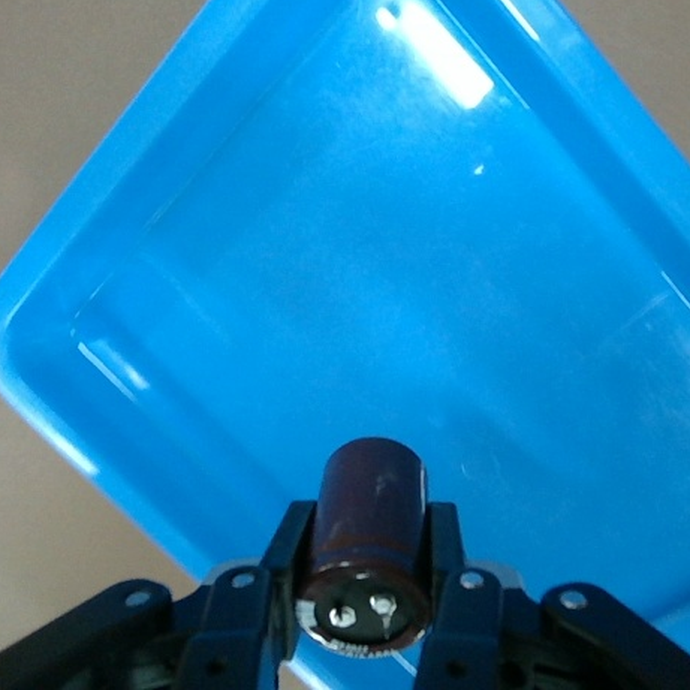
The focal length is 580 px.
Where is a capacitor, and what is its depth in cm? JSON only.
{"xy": [370, 511], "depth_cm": 13.2}
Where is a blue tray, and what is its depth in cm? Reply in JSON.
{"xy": [448, 273], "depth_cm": 22.9}
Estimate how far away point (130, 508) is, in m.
0.257
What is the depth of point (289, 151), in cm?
22.3
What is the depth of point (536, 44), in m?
0.173
